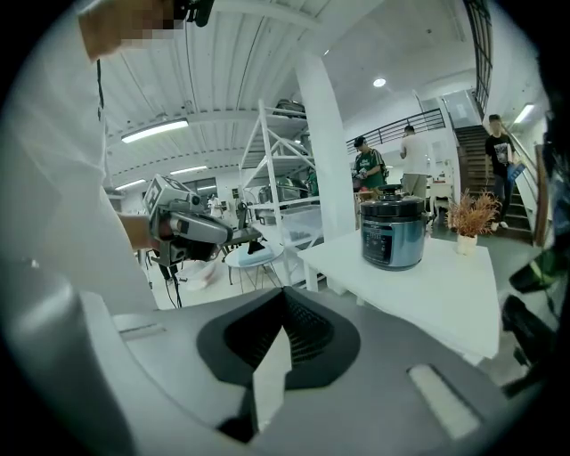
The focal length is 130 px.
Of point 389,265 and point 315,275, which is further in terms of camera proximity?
point 315,275

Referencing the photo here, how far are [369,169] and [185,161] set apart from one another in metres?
5.058

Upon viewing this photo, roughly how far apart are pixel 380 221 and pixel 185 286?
2.503 metres

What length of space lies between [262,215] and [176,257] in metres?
2.209

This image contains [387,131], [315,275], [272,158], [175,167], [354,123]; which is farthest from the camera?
[354,123]

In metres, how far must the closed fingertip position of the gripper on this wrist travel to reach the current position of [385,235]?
0.424

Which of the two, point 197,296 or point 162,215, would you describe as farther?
point 197,296

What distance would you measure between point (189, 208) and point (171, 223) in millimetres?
47

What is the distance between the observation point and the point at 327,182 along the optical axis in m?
1.151

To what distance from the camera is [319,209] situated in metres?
1.442

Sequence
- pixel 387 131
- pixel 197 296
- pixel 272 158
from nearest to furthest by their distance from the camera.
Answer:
pixel 272 158 → pixel 197 296 → pixel 387 131

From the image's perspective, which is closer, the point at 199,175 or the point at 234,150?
the point at 234,150

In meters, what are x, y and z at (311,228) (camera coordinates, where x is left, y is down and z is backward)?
(-0.290, 0.051, -1.460)

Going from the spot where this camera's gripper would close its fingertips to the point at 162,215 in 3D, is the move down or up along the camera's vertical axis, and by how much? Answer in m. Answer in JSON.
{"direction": "up", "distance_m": 0.066}

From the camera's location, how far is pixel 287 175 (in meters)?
2.146

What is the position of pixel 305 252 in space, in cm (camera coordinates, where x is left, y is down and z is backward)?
(-11.4, 15.6, -71.7)

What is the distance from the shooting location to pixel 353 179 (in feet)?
5.835

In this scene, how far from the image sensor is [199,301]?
4.619 ft

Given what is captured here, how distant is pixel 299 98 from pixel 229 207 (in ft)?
14.773

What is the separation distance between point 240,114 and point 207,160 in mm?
2593

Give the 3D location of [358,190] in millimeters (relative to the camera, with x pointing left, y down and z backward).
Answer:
(-1075, -491, -1799)

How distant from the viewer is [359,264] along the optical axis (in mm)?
494

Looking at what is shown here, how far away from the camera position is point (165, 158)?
303.4 cm

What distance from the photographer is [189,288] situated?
169.1cm

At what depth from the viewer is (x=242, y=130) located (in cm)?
289.5

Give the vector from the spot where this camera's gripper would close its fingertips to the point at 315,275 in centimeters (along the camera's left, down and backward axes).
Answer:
(-18.4, 24.6, -63.0)

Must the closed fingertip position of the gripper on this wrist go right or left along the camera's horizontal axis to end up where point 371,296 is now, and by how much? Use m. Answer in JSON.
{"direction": "right", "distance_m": 0.263}
